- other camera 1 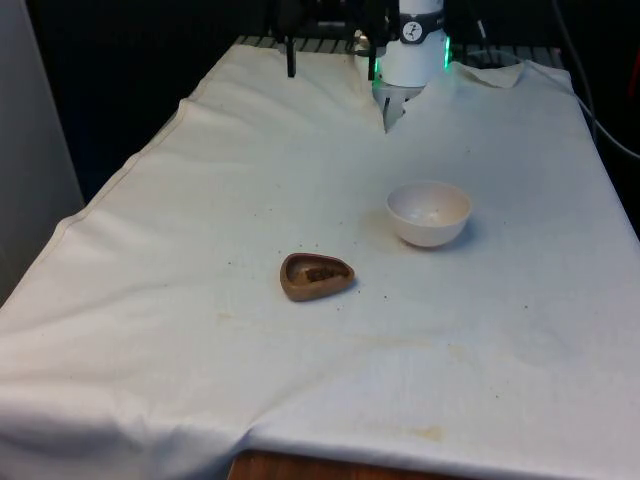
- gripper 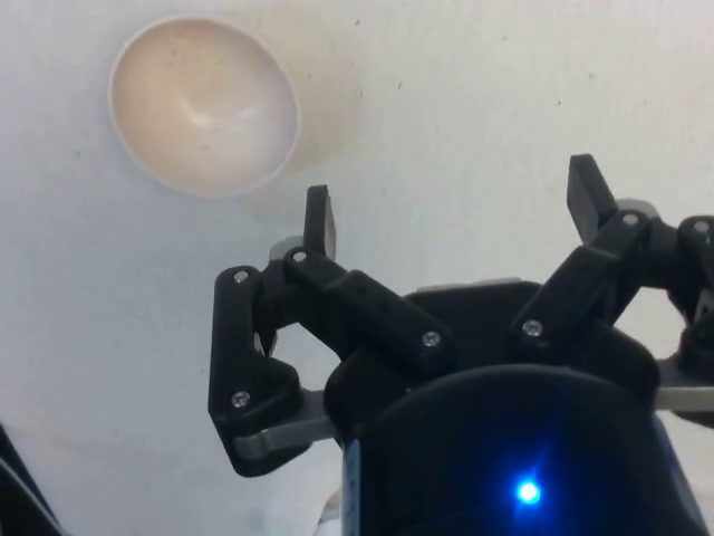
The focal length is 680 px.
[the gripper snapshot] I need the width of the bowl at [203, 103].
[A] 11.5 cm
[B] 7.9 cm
[A] 11.5 cm
